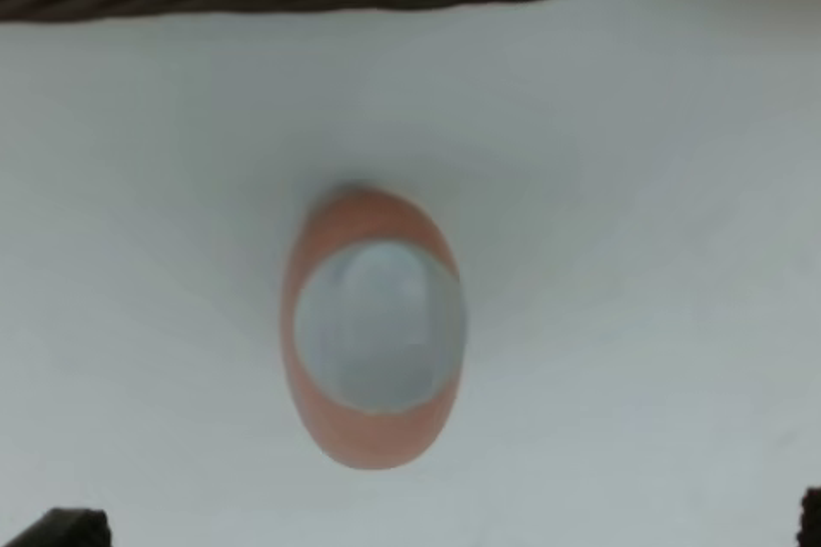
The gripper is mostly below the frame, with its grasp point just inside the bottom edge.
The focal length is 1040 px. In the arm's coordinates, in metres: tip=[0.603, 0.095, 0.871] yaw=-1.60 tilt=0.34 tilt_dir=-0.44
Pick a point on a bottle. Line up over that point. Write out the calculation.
Bottle: at (372, 325)
Spot straight below the gripper: (416, 422)
Gap right in the image ≈ -0.009 m
Gap up in the image ≈ 0.018 m
Image right, in the arm's axes = (cos(yaw), sin(yaw)) = (cos(-1.60), sin(-1.60)) = (-0.029, -1.000)
Image up, in the arm's axes = (-sin(yaw), cos(yaw)) = (1.000, -0.029)
Move = gap right · image right + gap up · image up = -0.009 · (-0.029, -1.000) + 0.018 · (1.000, -0.029) = (0.018, 0.008) m
Goal = tip + move = (0.603, 0.095) + (0.018, 0.008) = (0.621, 0.103) m
Length of the move = √(0.018² + 0.008²) = 0.01970 m
Lined up to begin with (within 0.02 m)? 0.01970 < 0.02, so yes
